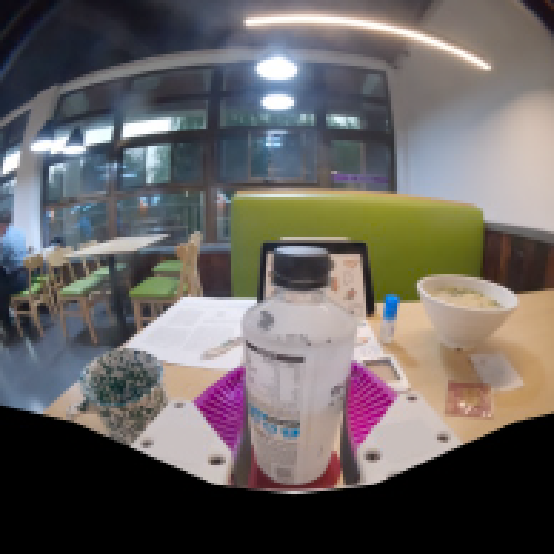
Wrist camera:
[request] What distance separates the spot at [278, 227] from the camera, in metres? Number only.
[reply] 1.088
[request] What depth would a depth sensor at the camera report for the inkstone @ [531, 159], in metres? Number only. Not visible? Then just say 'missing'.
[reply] missing
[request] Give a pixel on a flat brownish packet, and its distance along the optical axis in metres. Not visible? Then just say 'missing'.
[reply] [464, 384], 0.243 m
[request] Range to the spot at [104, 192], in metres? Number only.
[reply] 2.532
